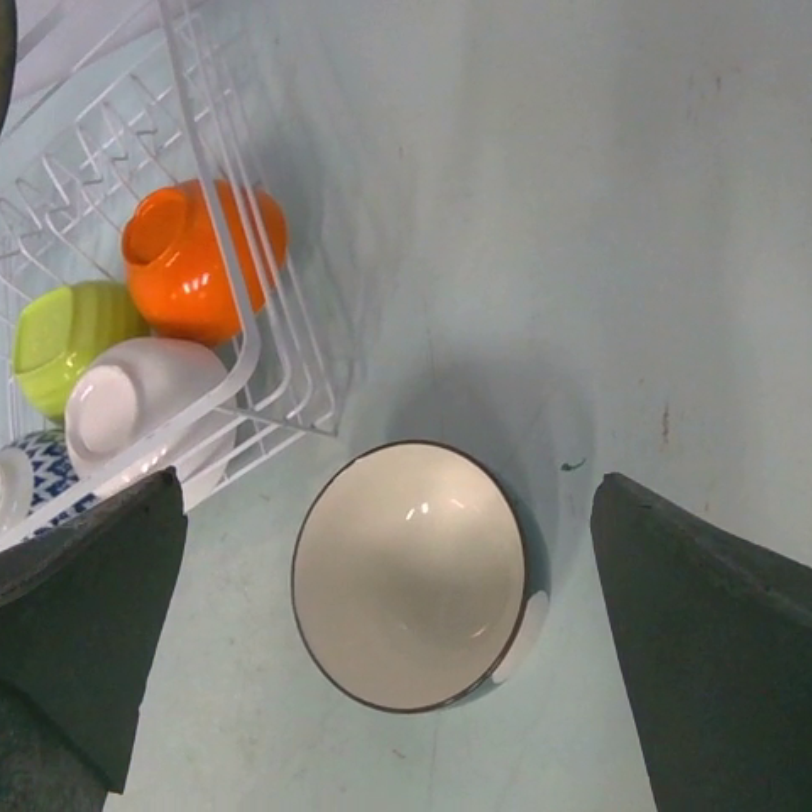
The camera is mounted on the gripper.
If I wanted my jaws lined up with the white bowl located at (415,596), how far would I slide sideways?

right: 1.2 cm

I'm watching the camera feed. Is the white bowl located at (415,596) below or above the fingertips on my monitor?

below

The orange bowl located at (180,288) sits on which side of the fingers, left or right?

left

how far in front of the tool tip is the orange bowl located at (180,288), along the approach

approximately 24.5 cm

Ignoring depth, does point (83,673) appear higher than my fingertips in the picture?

no

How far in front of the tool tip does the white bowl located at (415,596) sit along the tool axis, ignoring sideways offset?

approximately 7.1 cm

